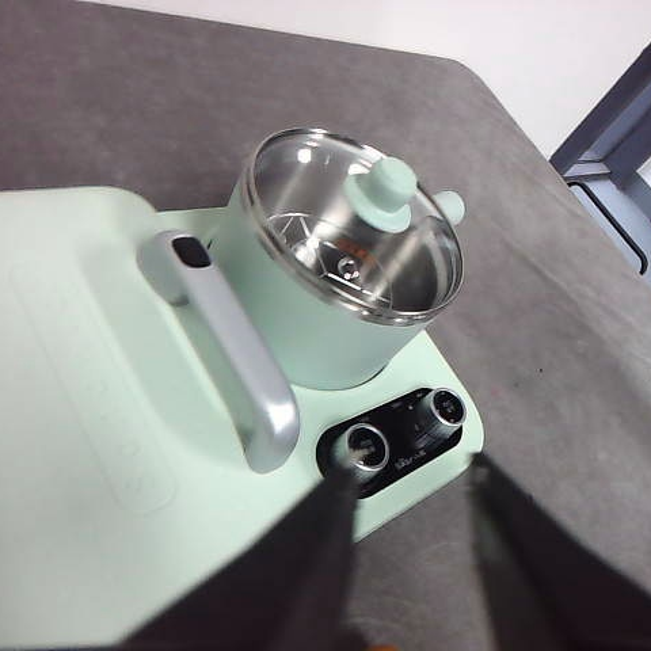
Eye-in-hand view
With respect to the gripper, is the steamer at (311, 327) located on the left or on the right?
The side of the gripper that the steamer at (311, 327) is on is the left.

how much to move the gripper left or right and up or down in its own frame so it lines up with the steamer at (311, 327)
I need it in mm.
The alignment correction needed for the steamer at (311, 327) in gripper coordinates is 63 mm to the left and 58 mm down.

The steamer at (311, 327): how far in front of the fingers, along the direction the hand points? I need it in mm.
Along the tool axis, the steamer at (311, 327) sits beyond the tool tip by 238 mm.

